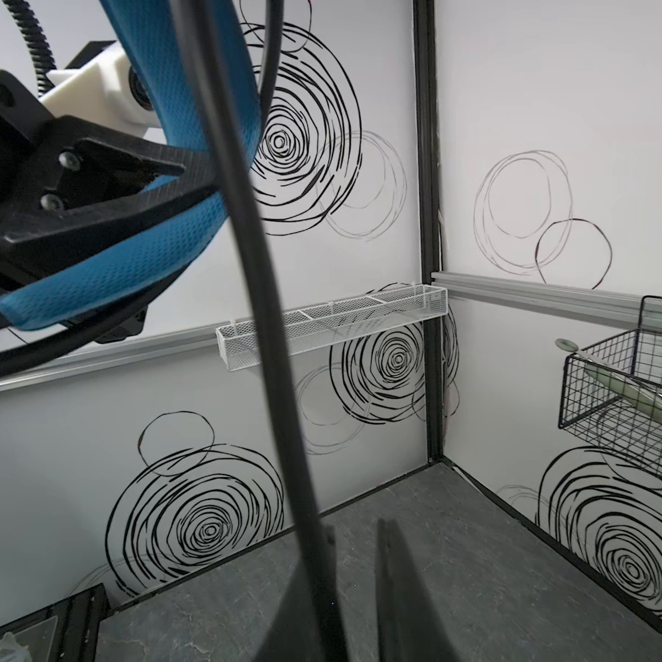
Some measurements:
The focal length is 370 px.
The straight-line distance between the gripper tips and the blue strap is 11 cm.
